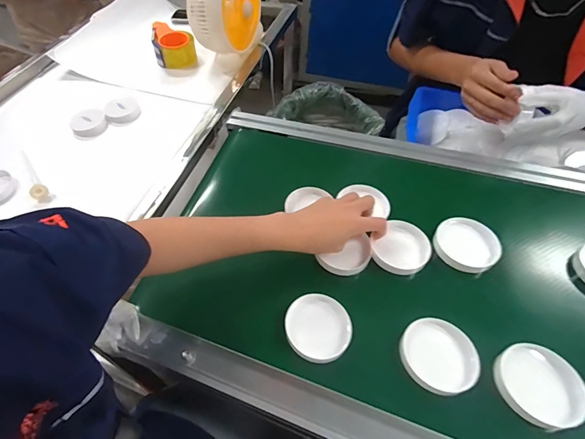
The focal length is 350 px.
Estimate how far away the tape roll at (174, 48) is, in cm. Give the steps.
Edge pixels: (166, 23), (166, 69)
Actual size ≈ 12.1 cm
Size in pixels = 69 - 23 = 46 px
Depth = focal length × actual size / size in pixels = 350 × 12.1 / 46 = 92.1 cm
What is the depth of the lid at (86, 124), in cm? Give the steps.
Edge pixels: (69, 124), (107, 124)
Actual size ≈ 8.6 cm
Size in pixels = 107 - 69 = 38 px
Depth = focal length × actual size / size in pixels = 350 × 8.6 / 38 = 79.2 cm
